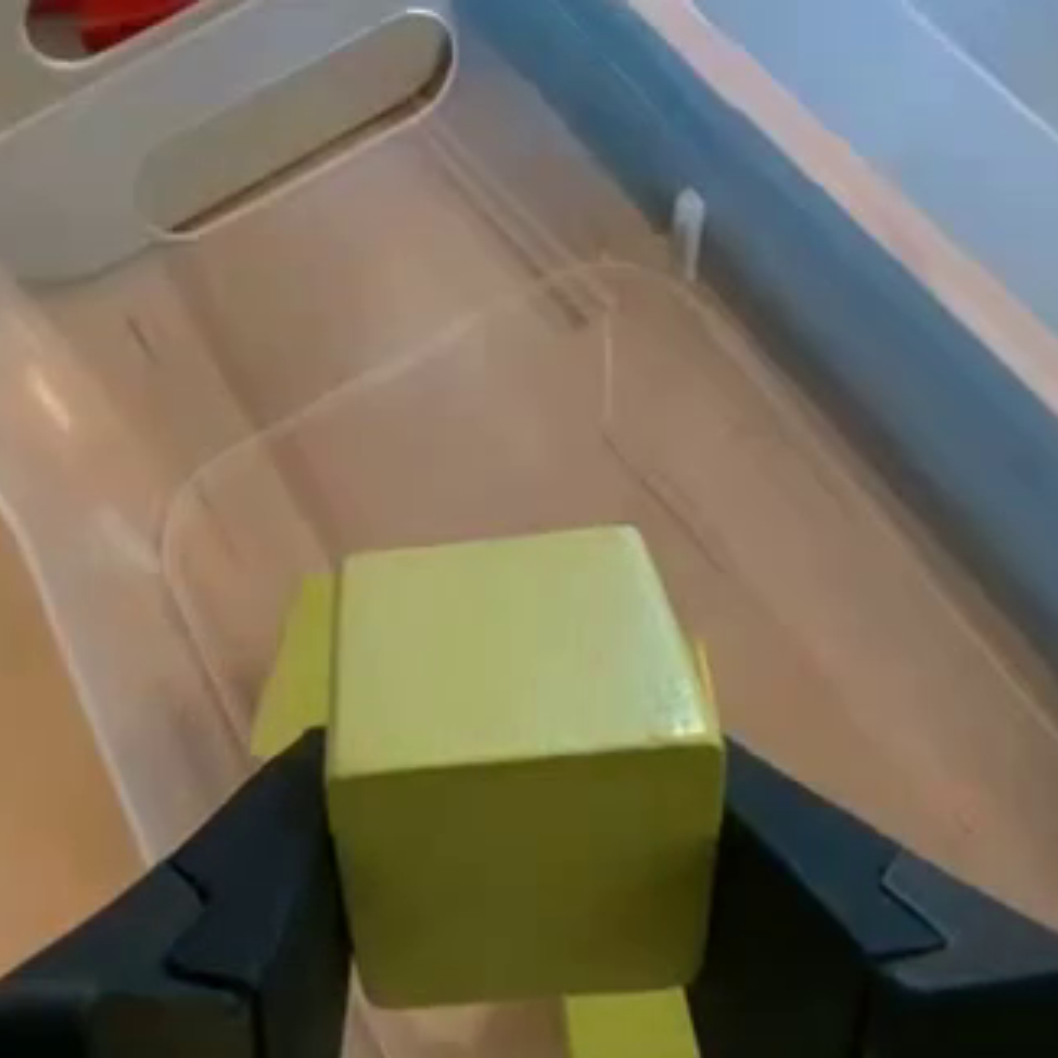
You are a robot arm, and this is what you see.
(1) Measure the width of the yellow-green block near <522, 792> from the image.
Solution: 3.0 centimeters
(2) Estimate the distance from the camera to the yellow-green block near <522, 792>.
Solution: 8.2 centimeters
